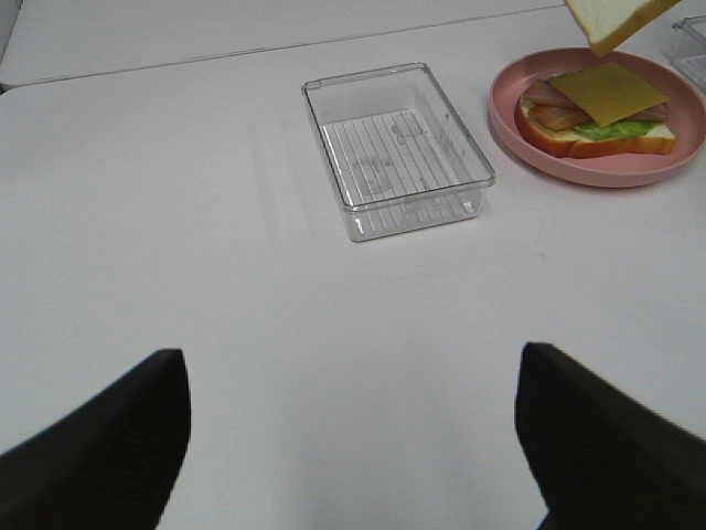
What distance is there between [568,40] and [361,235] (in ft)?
1.382

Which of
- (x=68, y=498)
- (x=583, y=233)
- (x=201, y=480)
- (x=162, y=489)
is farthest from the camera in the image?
(x=583, y=233)

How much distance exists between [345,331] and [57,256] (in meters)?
0.261

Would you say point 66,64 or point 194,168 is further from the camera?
point 66,64

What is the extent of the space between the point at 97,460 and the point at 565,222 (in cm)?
46.9

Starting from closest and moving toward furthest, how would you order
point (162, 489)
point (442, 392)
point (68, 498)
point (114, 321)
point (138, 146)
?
point (68, 498)
point (162, 489)
point (442, 392)
point (114, 321)
point (138, 146)

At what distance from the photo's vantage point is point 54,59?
27.14 inches

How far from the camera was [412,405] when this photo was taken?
0.375m

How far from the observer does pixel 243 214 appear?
0.503m

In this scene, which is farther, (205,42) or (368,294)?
(205,42)

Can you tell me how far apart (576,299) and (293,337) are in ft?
0.733

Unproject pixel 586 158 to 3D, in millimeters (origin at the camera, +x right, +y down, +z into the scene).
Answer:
(229, -80, 534)

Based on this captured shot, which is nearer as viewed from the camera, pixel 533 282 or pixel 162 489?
pixel 162 489

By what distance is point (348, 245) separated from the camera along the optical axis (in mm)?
476

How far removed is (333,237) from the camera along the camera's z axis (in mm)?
482

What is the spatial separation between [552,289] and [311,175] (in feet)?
0.809

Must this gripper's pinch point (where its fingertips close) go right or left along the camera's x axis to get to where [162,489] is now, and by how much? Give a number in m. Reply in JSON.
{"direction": "left", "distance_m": 0.036}

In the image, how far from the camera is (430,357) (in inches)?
15.77

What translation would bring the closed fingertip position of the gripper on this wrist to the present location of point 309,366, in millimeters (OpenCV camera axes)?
(-30, 60, 277)

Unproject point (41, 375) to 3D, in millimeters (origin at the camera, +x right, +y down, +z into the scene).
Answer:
(-225, 98, 398)

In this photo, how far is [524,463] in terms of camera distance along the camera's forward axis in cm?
34.9

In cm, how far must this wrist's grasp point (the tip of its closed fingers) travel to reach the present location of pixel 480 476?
26.4

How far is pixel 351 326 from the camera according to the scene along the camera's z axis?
42.0 centimetres

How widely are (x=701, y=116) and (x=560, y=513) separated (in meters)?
0.557

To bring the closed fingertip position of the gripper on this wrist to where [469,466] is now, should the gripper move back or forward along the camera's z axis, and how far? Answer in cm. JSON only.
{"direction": "forward", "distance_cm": 22.7}

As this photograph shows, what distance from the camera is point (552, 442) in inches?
4.11

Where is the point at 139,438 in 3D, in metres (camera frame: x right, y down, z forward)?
(-0.036, 0.034, 0.095)
